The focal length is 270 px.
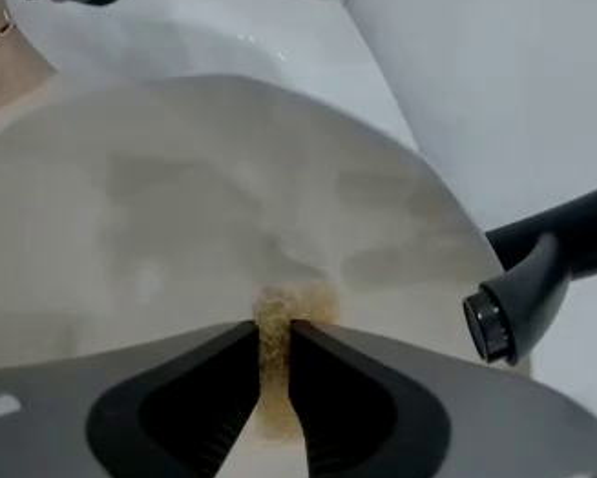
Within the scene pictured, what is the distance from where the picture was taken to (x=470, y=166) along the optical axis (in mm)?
237

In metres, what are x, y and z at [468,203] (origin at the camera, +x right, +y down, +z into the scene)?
(0.165, -0.030, 0.246)

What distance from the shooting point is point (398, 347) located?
0.084 metres

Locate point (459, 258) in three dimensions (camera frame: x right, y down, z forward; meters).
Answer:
(0.092, 0.013, 0.149)

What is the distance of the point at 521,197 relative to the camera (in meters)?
0.202

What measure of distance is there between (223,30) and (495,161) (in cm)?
28.4

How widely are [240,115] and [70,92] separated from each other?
9.6cm

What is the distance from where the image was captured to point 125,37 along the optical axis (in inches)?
6.59

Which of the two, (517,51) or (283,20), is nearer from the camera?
(517,51)

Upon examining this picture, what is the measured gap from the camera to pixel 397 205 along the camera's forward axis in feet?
0.546

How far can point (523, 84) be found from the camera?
0.577 ft

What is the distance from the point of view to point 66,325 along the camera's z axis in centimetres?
13.0

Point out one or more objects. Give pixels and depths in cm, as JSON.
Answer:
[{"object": "pale pan", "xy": [154, 218], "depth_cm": 15.6}]

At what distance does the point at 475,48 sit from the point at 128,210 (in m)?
0.322

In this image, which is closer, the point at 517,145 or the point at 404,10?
the point at 517,145

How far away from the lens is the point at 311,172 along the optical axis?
17.1cm

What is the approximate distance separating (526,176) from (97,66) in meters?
0.361

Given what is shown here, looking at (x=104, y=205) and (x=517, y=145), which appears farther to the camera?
(x=517, y=145)
